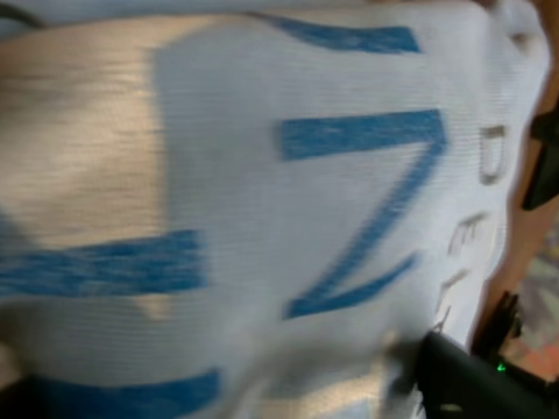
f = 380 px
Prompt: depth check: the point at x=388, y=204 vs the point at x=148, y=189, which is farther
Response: the point at x=388, y=204

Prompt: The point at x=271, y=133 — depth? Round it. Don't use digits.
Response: seven centimetres

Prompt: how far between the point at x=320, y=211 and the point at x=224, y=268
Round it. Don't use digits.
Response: two centimetres

